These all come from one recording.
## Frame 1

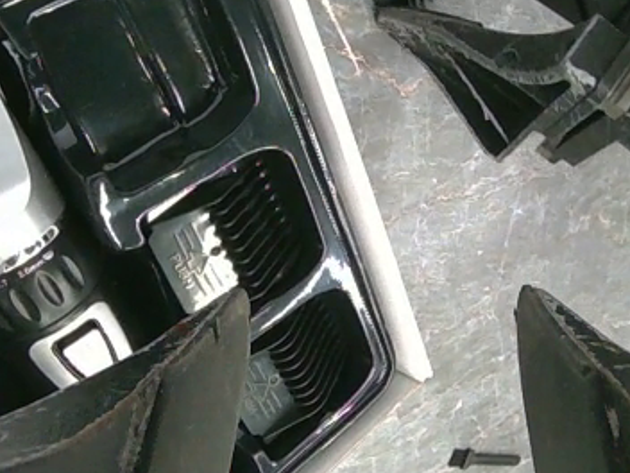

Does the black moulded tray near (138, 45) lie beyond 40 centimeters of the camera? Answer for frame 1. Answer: No.
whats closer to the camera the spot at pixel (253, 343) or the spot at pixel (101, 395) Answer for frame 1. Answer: The spot at pixel (101, 395).
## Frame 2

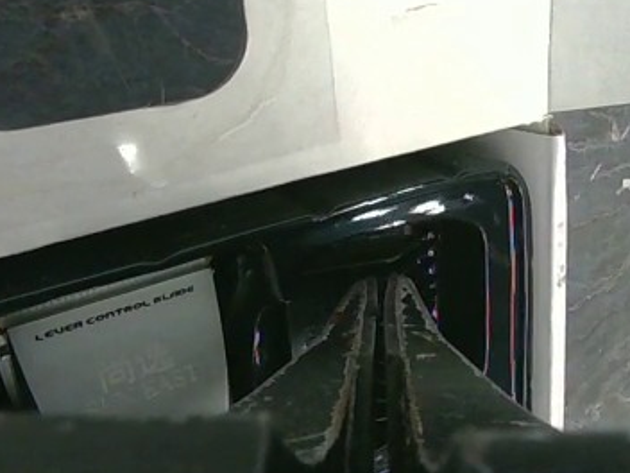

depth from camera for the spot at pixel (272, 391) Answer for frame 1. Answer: 26 centimeters.
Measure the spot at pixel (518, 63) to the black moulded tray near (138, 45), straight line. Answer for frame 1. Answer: 12 centimeters.
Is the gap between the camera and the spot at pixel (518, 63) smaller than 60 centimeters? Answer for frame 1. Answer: Yes.
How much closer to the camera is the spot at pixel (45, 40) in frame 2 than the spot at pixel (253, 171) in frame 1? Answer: 7 centimeters.
